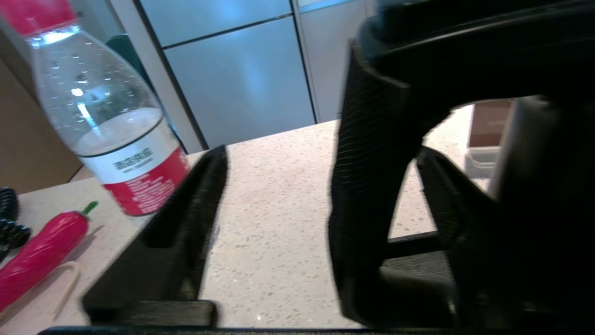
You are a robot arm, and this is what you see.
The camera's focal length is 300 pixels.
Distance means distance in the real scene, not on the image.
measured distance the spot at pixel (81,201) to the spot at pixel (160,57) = 1.313 m
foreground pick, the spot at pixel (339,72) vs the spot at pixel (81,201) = the spot at pixel (81,201)
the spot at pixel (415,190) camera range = 0.277 m
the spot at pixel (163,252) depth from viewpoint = 0.060 m
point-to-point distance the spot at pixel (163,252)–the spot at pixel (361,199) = 0.051 m
